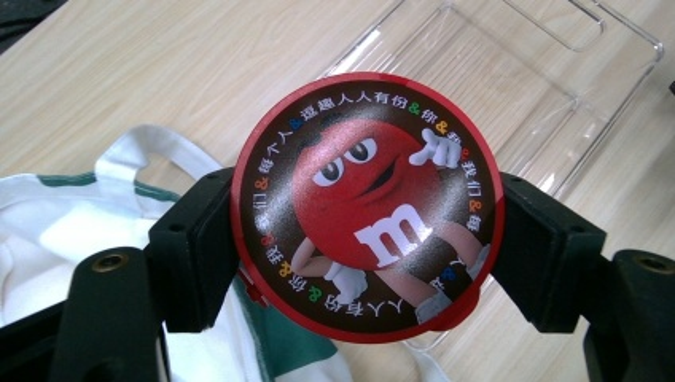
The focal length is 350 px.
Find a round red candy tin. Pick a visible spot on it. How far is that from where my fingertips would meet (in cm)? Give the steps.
Where the fingertips would meet: pixel (368, 197), depth ≈ 11.2 cm
Round red candy tin: pixel (366, 218), depth ≈ 8.4 cm
Ahead = object depth - fingertip depth = 8.4 - 11.2 = -2.8 cm
Right of the fingertips ≈ -0.3 cm
Down from the fingertips ≈ 0.5 cm
Distance = √(ahead² + right² + down²) = √((-2.8)² + (-0.3)² + 0.5²) = 2.9 cm
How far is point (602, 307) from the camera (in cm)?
7.0
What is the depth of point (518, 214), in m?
0.084
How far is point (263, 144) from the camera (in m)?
0.086
